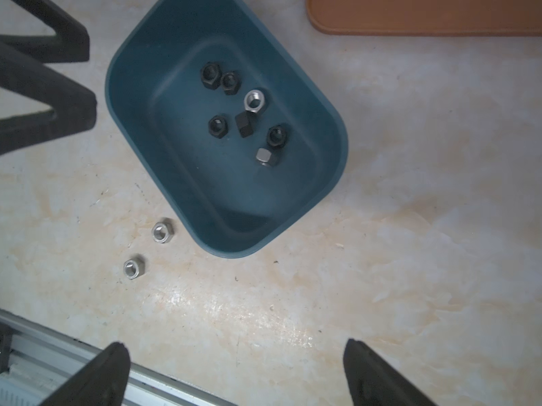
Lateral shift needed to align the end effector with the black nut at 211,71?
left 3.3 cm

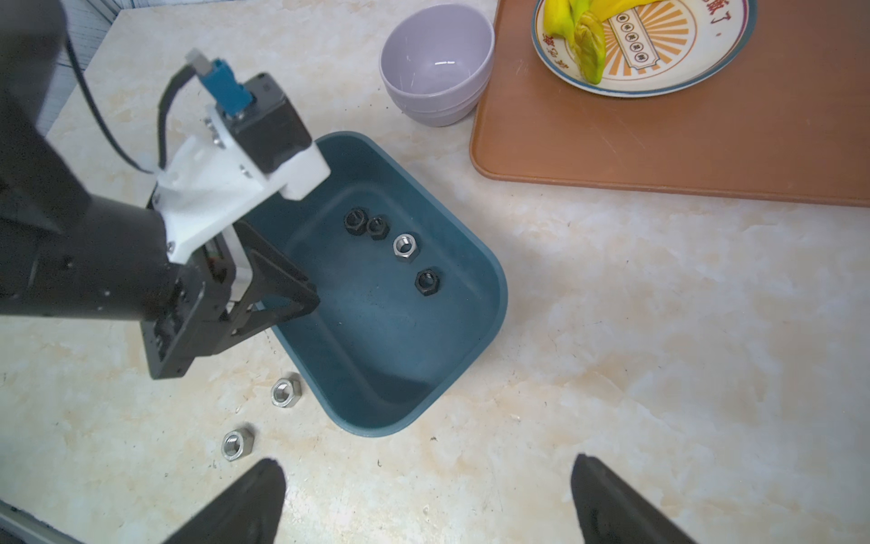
Lateral shift needed to align the end effector with the silver nut at 237,444?
left 18.4 cm

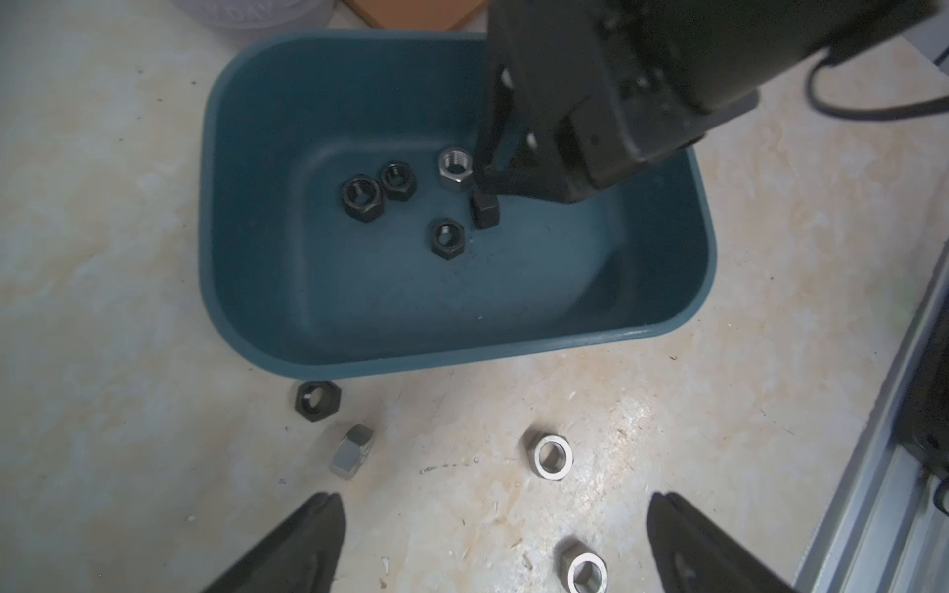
Lateral shift needed to align the end effector with the black nut at 318,394?
left 9.5 cm

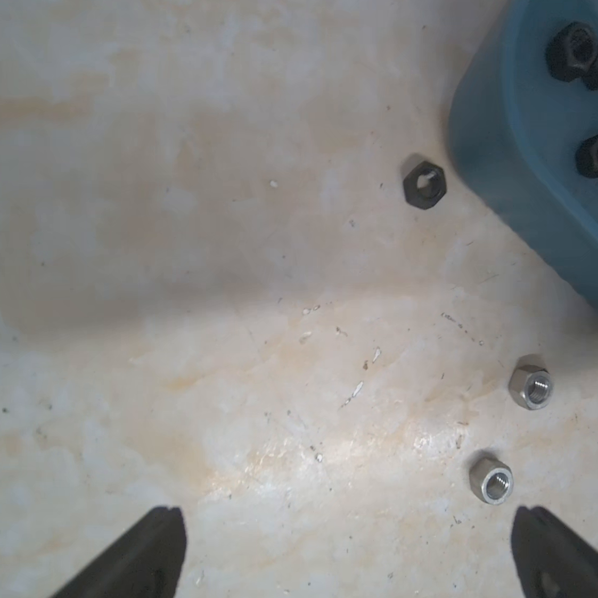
Lateral shift needed to align the end effector with the black nut at 572,46?
right 13.9 cm

